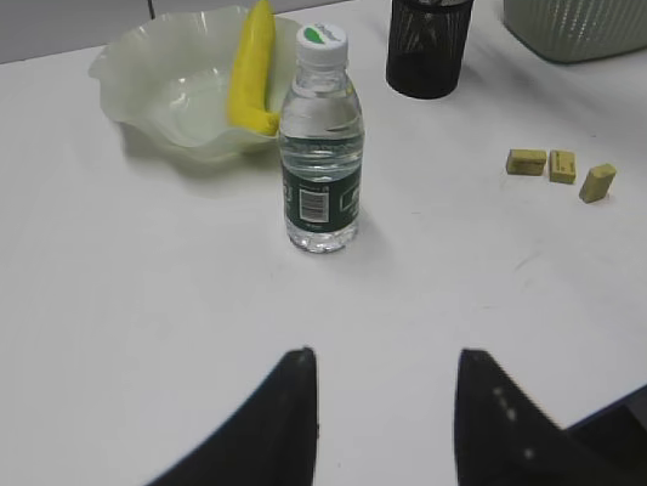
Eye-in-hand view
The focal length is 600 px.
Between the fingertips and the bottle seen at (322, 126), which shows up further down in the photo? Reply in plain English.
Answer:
The fingertips are further down in the photo.
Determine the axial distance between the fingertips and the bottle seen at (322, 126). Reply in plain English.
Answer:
In the gripper's forward direction, the gap from the tips to the bottle seen at (322, 126) measures 282 mm.
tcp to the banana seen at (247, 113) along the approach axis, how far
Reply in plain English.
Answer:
For the fingertips to be even with the banana seen at (247, 113), the arm must advance 419 mm.
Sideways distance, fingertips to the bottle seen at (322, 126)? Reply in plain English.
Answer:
The side offset from the fingertips to the bottle seen at (322, 126) works out to 37 mm to the left.
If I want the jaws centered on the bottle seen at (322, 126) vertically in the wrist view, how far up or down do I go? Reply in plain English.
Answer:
In the wrist camera image, the vertical offset of the bottle seen at (322, 126) from the gripper's pointing line is 1 mm up.
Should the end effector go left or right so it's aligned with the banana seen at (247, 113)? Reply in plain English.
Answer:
With the gripper as reference, the banana seen at (247, 113) sits to the left.
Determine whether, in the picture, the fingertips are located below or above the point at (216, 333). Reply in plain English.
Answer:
In the picture, the fingertips are below the point at (216, 333).
